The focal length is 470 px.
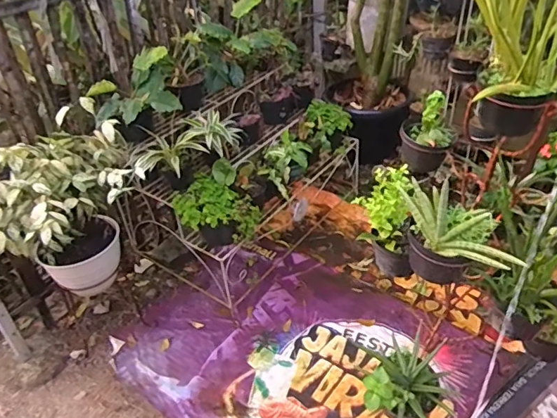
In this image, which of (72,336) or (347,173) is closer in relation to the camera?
(72,336)

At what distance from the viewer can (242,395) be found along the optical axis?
5.636ft

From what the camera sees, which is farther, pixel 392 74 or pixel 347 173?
pixel 392 74

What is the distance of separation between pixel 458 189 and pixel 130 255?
1.540 m

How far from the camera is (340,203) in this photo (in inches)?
97.73

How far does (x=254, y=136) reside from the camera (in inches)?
80.63

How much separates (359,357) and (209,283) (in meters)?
0.738

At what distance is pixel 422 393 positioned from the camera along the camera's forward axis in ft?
4.443

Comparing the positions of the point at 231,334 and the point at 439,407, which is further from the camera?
the point at 231,334

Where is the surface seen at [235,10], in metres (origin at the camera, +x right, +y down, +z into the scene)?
(-0.192, -0.895, 2.126)

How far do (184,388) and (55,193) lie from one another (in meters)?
0.836

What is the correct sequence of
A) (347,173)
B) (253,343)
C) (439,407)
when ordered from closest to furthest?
(439,407)
(253,343)
(347,173)

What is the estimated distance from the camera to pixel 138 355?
1.900 metres

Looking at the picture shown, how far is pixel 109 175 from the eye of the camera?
1.552 m

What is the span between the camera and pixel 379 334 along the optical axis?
1.887m

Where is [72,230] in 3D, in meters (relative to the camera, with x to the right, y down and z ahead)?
(-0.661, 0.069, 1.507)

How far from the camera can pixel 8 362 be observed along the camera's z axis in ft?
5.832

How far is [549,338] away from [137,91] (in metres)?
1.622

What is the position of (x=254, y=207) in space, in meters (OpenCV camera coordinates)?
(-0.086, -0.004, 1.714)

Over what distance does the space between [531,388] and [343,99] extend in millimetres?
1766

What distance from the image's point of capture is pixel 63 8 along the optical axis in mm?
1618

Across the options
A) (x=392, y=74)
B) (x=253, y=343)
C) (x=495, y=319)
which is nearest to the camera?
(x=495, y=319)

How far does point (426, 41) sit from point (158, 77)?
3.928 ft
